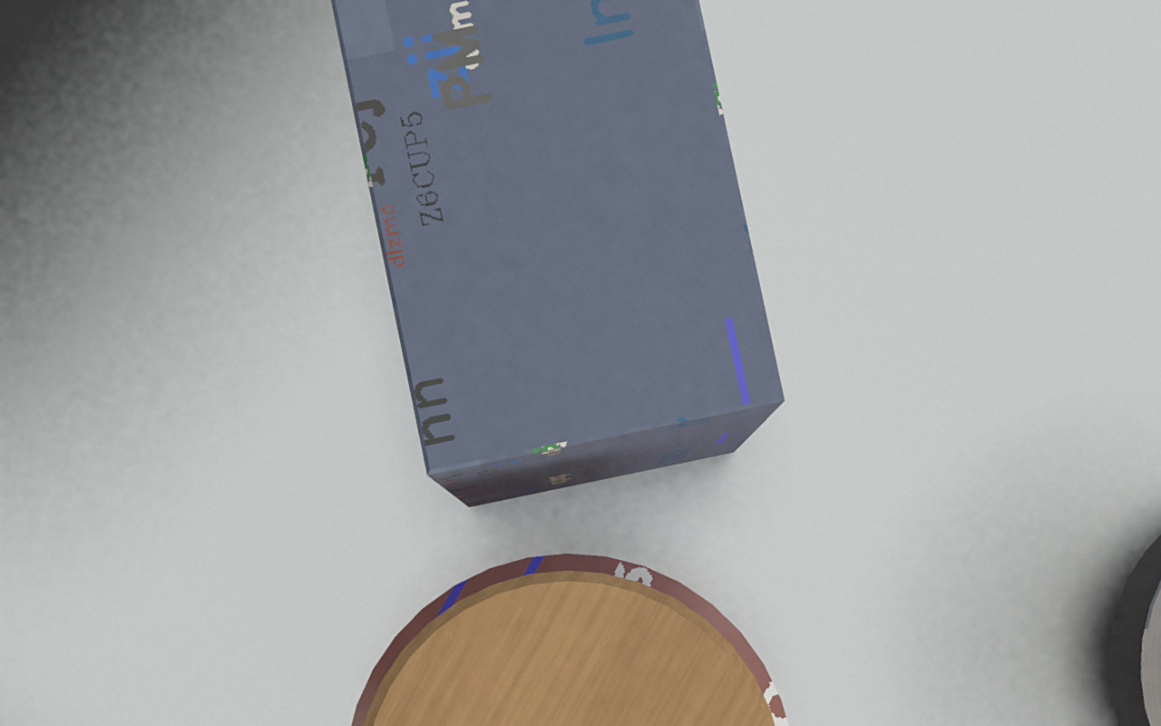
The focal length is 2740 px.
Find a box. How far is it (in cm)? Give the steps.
Location: (559, 237)
Opposite edges: (382, 257), (738, 185)
Apparent size = sqrt((738 - 382)^2 + (257 - 185)^2) = 363 px
Real size: about 6.5 cm
Distance = focal length * real size / apparent size = 2740 * 6.5 / 363 = 49.1 cm
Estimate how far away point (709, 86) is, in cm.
49.5
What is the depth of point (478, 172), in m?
0.493
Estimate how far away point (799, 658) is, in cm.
66.0
